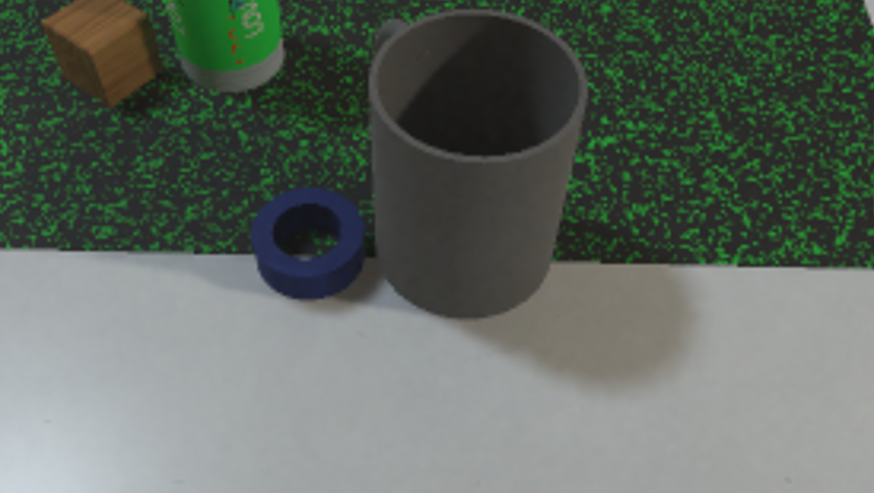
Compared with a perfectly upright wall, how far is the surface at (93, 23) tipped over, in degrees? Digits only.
90
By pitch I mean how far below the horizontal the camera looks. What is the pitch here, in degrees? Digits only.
53
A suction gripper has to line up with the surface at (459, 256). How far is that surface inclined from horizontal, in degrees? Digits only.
90
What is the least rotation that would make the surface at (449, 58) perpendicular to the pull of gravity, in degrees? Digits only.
90
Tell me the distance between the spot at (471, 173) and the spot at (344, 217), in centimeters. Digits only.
10.5
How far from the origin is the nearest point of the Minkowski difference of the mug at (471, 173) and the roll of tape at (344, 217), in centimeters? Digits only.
0.5
